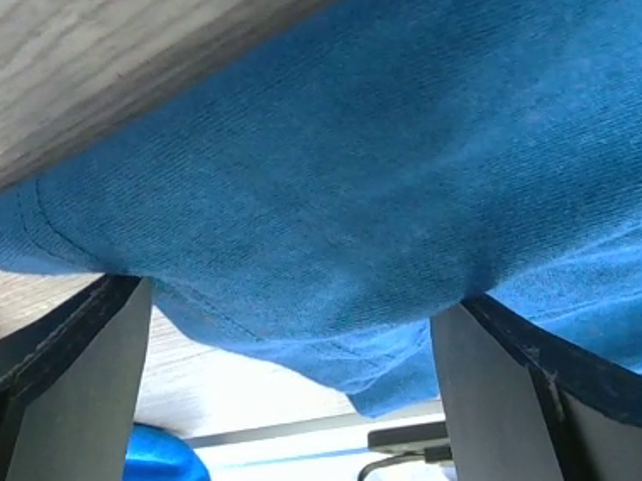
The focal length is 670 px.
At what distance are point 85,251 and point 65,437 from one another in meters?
0.046

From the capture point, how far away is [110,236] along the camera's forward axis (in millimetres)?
126

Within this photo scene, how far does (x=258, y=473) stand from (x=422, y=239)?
1.548 feet

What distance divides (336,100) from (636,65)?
43 mm

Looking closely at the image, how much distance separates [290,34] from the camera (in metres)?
0.095

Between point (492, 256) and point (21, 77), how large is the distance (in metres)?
0.089

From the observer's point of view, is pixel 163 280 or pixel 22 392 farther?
pixel 163 280

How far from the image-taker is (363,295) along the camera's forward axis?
141 mm

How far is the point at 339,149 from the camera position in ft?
0.356

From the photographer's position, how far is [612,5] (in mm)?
84

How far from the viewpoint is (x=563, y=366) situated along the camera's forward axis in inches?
3.52

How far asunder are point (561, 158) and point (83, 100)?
0.079 metres

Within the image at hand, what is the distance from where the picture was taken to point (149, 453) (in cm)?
37.4

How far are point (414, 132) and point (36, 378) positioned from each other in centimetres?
6.4

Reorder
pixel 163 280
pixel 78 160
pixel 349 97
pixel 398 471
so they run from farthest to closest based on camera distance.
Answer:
pixel 398 471 → pixel 163 280 → pixel 78 160 → pixel 349 97

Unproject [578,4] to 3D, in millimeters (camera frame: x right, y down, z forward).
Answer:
(33, -30, 83)

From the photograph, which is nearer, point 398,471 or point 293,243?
point 293,243

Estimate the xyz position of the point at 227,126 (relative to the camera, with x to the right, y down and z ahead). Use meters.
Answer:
(-0.015, -0.019, 0.107)

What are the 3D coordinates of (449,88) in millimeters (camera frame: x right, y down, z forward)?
(19, -22, 96)

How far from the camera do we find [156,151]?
0.113 meters

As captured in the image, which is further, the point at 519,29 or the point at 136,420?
the point at 136,420

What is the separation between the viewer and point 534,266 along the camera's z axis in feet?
0.422

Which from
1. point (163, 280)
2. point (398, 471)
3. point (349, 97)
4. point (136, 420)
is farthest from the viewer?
point (398, 471)
